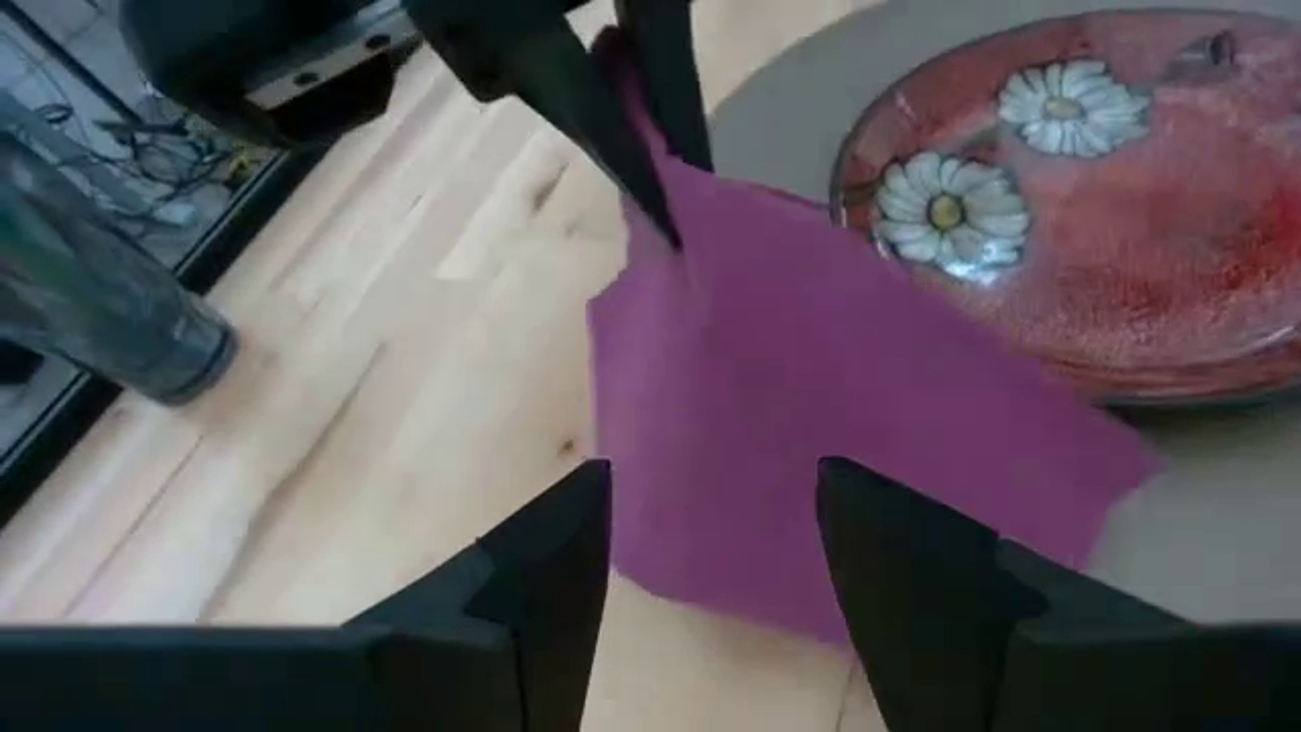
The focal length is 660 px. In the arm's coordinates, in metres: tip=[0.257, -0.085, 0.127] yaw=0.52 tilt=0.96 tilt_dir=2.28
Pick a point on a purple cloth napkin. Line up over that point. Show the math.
Purple cloth napkin: pixel (779, 356)
Spot straight below the gripper: (793, 653)
Error right in the picture ≈ 0.012 m (as if seen from straight overhead; perspective puts the point's pixel left of the landing spot)
Error up in the picture ≈ 0.049 m
Picture right, in the arm's axes = (cos(yaw), sin(yaw)) = (cos(0.52), sin(0.52)) = (0.868, 0.497)
Picture up, in the arm's axes = (-sin(yaw), cos(yaw)) = (-0.497, 0.868)
Move = error right × picture right + error up × picture up = 0.012 × (0.868, 0.497) + 0.049 × (-0.497, 0.868) = (-0.014, 0.048) m
New position = tip + move = (0.257, -0.085) + (-0.014, 0.048) = (0.243, -0.037) m
Length of the move = √((-0.014)² + 0.048²) = 0.050 m
Lined up to begin with (within 0.02 m)? 0.050 ≥ 0.02, so no
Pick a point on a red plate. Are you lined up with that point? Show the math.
Red plate: pixel (1145, 293)
Spot straight below the gripper: (793, 653)
Error right in the picture ≈ 0.143 m
Error up in the picture ≈ 0.114 m
Picture right, in the arm's axes = (cos(yaw), sin(yaw)) = (cos(0.52), sin(0.52)) = (0.868, 0.497)
Picture up, in the arm's axes = (-sin(yaw), cos(yaw)) = (-0.497, 0.868)
Move = error right × picture right + error up × picture up = 0.143 × (0.868, 0.497) + 0.114 × (-0.497, 0.868) = (0.067, 0.170) m
New position = tip + move = (0.257, -0.085) + (0.067, 0.170) = (0.324, 0.085) m
Length of the move = √(0.067² + 0.170²) = 0.183 m
Lined up (within 0.02 m)? 0.183 ≥ 0.02, so no
